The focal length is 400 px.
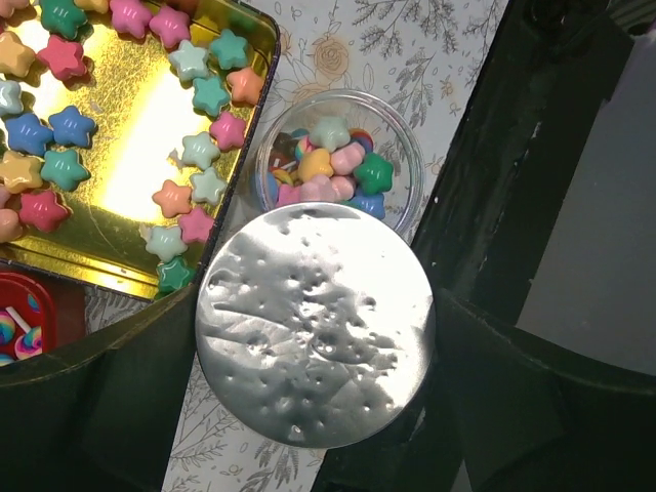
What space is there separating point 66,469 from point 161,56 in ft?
0.809

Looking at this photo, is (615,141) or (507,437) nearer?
(507,437)

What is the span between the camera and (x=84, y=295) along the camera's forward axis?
252 mm

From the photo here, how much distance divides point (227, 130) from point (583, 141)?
0.315 metres

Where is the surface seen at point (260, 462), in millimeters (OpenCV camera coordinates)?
(-43, 155, 290)

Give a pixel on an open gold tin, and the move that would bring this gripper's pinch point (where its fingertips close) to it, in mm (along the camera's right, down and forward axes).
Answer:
(256, 42), offset (-38, -146, 98)

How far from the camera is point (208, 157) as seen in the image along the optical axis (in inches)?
9.88

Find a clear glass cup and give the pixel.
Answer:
(336, 170)

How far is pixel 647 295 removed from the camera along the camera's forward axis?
0.393 metres

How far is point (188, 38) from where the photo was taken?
9.64 inches

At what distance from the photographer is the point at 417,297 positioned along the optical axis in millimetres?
134

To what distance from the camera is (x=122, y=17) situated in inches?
9.16

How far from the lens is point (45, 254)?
0.785 ft

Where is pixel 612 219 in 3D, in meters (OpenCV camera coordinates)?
(0.275, -0.028, 0.373)

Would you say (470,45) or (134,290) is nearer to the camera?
(134,290)

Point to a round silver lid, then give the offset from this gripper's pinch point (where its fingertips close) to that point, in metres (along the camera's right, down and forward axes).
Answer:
[313,328], offset (-0.001, 0.008, -0.019)

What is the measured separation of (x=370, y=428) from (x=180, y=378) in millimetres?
62

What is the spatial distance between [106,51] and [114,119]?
1.61 inches

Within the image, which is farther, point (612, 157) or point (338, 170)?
point (612, 157)

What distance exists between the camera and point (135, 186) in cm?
25.1
